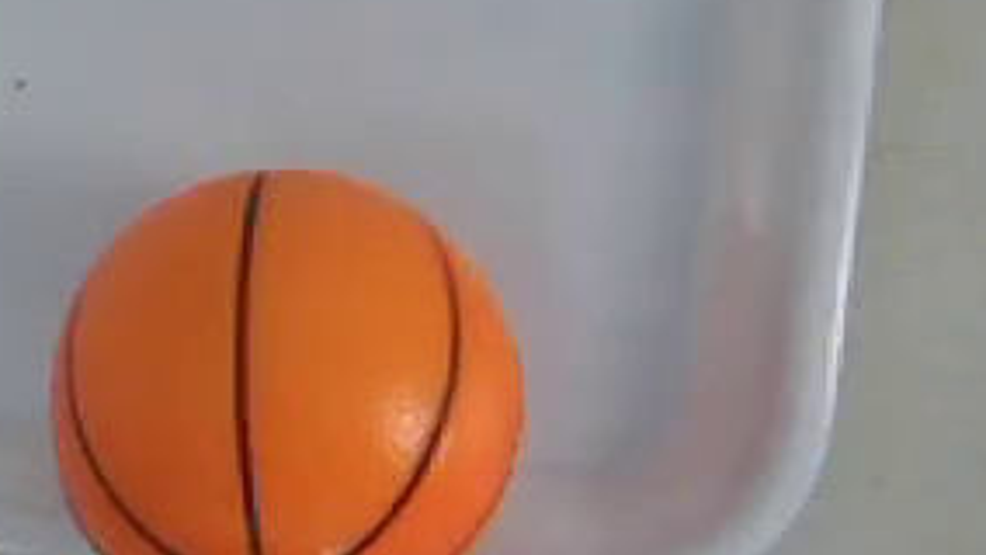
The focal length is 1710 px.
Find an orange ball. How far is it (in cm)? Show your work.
Location: (289, 379)
Edges: (53, 404), (519, 404)
Size in the image = 519 - 53 = 466 px
Actual size: about 5.6 cm
Distance = focal length * actual size / size in the image = 1710 * 5.6 / 466 = 20.5 cm
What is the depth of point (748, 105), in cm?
23.6
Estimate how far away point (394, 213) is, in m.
0.205
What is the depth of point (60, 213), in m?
0.257
